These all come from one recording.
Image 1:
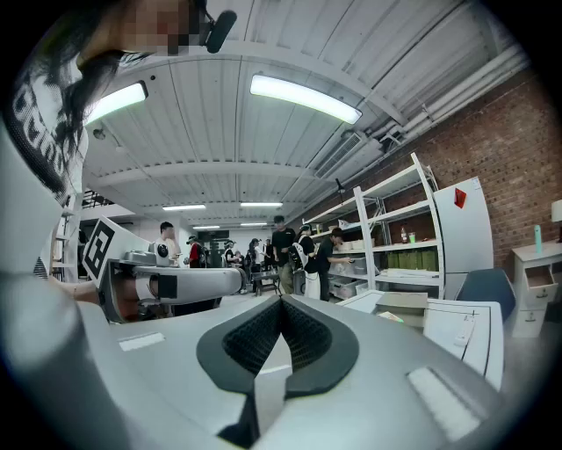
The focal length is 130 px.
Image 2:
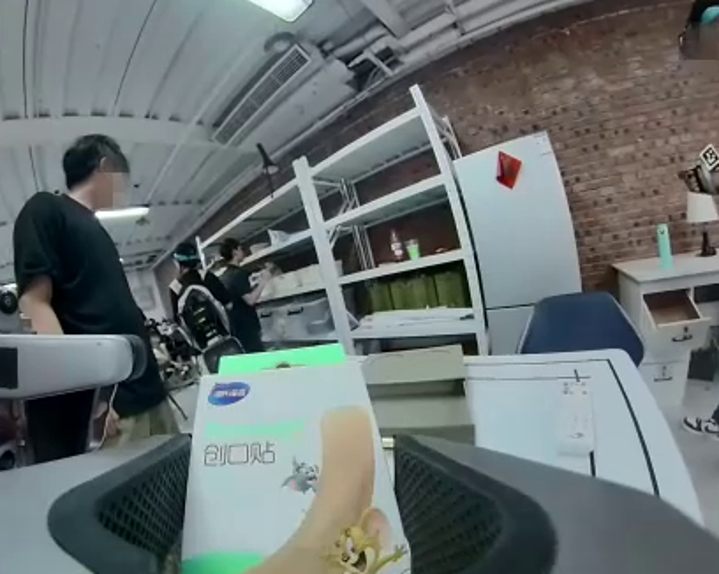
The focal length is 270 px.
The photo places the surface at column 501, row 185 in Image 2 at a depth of 136 centimetres.
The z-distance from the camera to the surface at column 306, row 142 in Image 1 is 203 centimetres.
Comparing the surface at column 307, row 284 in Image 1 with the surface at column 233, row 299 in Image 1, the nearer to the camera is the surface at column 307, row 284 in Image 1.
